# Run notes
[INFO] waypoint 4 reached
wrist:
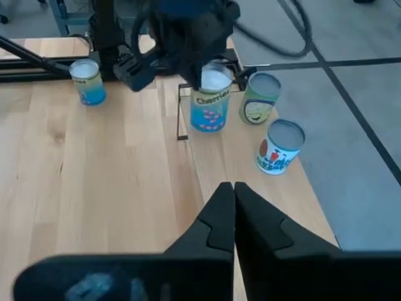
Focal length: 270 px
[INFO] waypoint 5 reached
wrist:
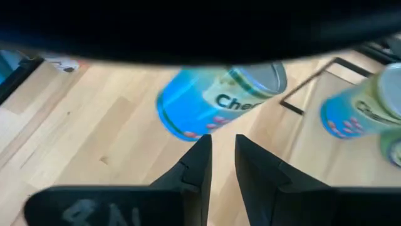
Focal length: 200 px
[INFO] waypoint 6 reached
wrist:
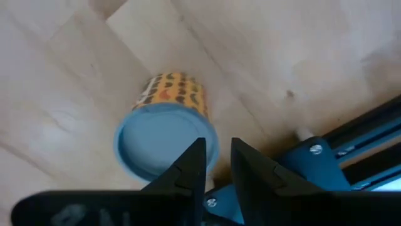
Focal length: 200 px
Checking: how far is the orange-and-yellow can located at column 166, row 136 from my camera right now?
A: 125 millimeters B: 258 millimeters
A
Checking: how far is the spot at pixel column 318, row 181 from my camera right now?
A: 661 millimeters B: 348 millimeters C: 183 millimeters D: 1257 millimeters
C
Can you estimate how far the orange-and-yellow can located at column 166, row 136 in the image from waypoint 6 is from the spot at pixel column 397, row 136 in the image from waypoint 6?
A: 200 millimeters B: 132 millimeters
A
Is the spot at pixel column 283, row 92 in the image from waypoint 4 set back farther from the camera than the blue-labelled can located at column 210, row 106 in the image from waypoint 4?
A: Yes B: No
A
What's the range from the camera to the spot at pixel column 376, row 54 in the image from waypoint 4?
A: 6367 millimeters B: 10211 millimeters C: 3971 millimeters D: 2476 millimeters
D
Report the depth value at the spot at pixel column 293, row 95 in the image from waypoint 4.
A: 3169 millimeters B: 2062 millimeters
B
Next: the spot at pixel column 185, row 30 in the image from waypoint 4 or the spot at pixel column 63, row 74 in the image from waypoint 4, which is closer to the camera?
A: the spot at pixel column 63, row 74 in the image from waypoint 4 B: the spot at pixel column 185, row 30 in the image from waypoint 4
B
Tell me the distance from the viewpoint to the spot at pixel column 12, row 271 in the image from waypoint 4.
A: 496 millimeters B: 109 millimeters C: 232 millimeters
A
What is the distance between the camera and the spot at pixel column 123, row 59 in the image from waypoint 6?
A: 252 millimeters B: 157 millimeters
B
